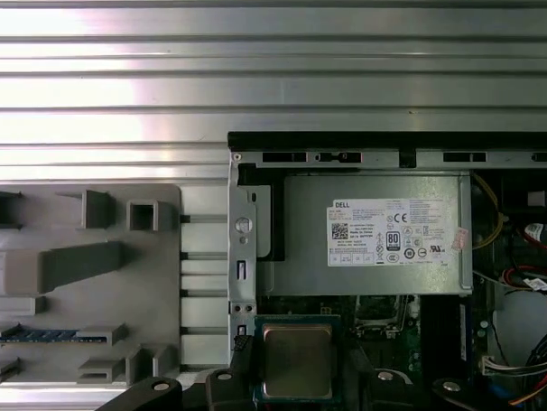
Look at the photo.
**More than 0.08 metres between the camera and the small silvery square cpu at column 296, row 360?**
yes

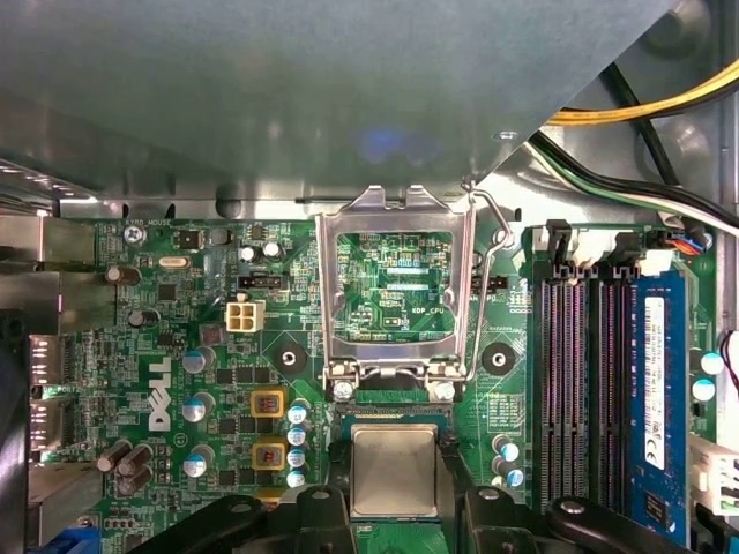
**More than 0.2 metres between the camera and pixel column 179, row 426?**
no

